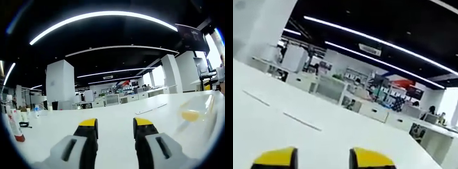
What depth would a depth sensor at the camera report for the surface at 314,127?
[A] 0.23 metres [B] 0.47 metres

B

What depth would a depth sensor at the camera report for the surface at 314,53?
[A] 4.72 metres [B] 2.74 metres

A

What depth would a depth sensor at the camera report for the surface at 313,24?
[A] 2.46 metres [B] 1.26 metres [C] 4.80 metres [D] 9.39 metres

C

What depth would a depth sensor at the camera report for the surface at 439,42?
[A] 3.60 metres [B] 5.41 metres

A

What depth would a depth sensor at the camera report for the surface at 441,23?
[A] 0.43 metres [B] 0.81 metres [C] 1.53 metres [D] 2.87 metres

D

